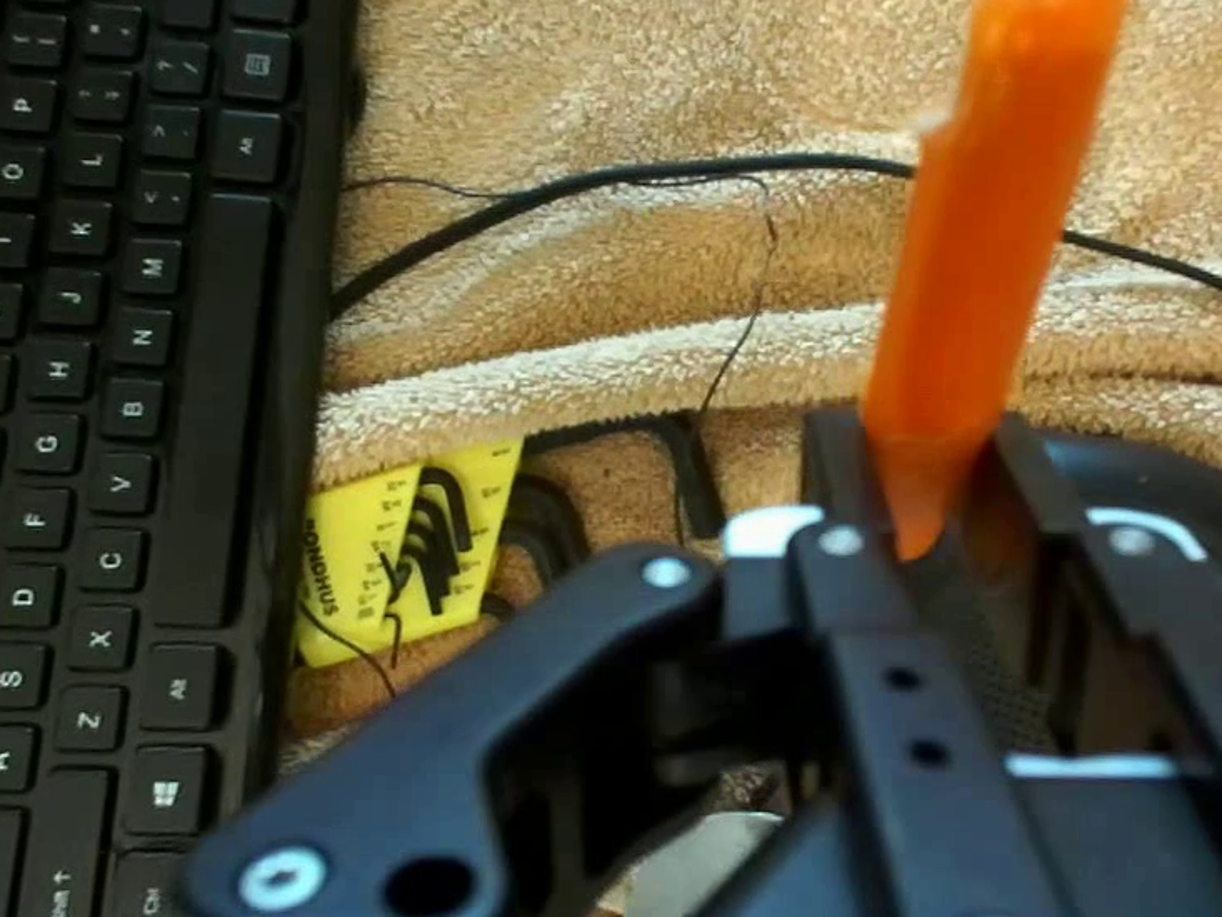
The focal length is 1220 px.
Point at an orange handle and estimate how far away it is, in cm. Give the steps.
Position in the image: (1007, 145)
Edges: (919, 164), (1067, 205)
Apparent size = sqrt((1067 - 919)**2 + (205 - 164)**2) = 154 px
Real size ~ 1.6 cm
Distance from the camera = focal length * real size / apparent size = 1220 * 1.6 / 154 = 12.7 cm
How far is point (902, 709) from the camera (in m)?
0.093
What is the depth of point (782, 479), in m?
0.339
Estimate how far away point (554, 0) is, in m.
0.368
